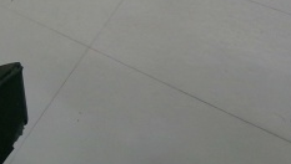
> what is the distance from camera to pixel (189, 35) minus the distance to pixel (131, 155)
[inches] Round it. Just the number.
1
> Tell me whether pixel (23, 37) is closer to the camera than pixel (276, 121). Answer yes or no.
no
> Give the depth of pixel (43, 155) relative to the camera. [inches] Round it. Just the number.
7
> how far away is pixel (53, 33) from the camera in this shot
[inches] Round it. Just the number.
8
